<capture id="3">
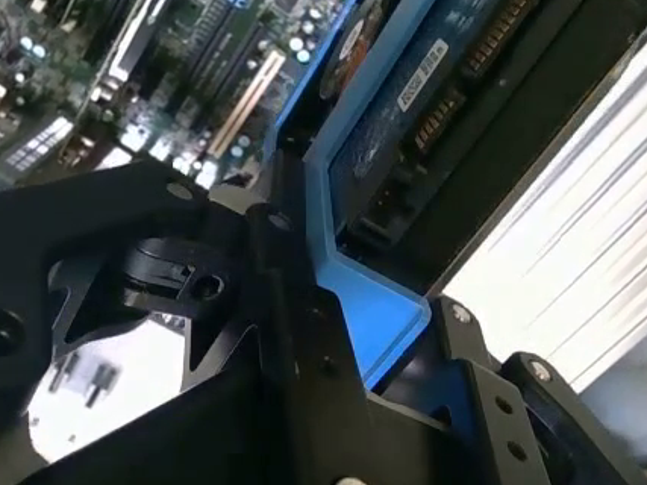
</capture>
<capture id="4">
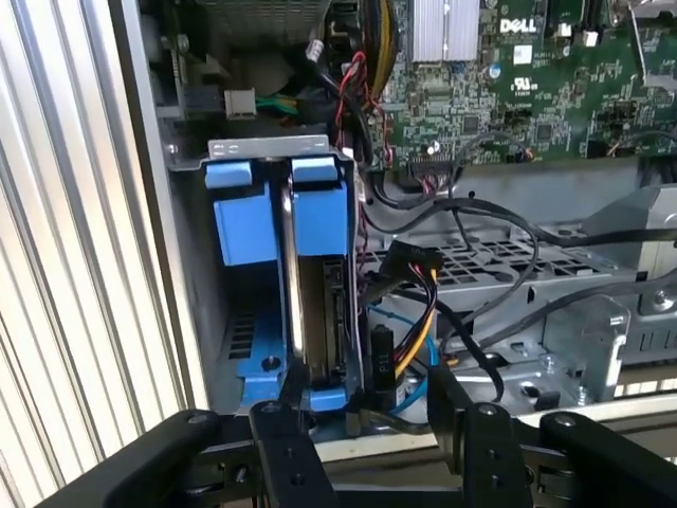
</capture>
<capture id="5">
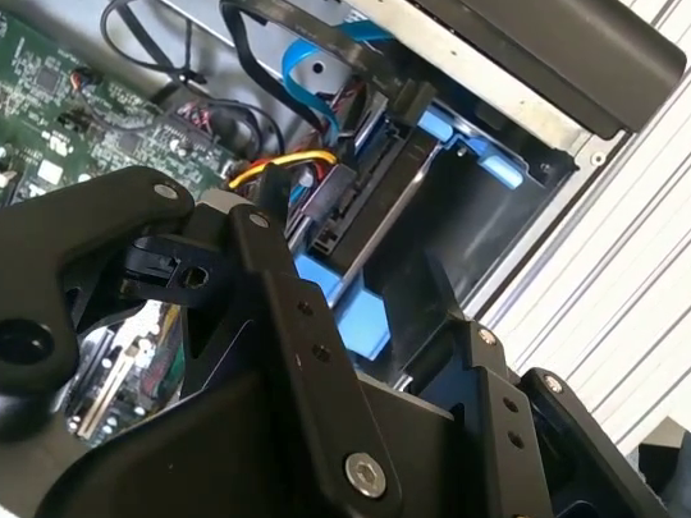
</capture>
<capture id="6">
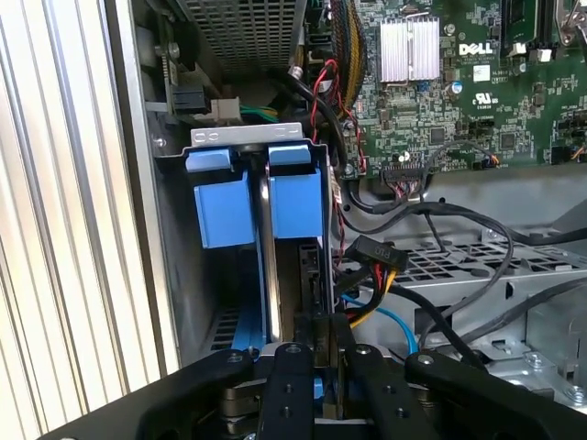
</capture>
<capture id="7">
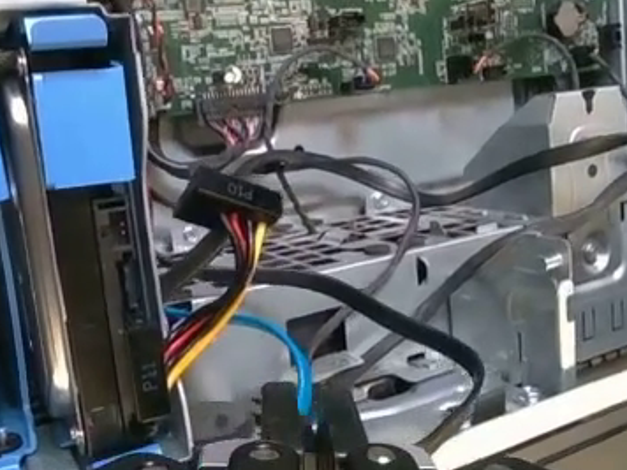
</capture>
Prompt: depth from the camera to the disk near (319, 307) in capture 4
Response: Approx. 184 mm

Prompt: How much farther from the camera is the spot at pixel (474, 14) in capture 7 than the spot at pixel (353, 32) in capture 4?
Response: 123 mm

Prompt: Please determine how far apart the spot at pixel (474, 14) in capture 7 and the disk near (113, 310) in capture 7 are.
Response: Approx. 281 mm

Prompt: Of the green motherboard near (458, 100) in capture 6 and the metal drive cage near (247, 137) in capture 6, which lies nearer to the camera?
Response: The metal drive cage

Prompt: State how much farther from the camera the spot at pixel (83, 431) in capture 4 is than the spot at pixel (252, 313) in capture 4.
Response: Approx. 83 mm

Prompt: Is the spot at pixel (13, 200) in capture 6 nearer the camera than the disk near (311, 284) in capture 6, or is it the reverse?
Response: The disk near (311, 284) in capture 6

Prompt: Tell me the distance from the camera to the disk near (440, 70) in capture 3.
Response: Approx. 113 mm

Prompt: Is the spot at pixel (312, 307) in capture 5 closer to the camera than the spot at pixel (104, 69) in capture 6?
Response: Yes

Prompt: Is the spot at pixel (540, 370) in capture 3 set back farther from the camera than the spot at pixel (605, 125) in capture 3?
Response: No

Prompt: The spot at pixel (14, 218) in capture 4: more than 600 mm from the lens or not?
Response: No

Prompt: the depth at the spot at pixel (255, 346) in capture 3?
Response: Approx. 89 mm

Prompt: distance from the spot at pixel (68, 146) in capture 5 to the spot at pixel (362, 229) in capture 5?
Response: Approx. 225 mm

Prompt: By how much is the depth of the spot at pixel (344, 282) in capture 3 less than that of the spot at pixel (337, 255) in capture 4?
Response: 61 mm

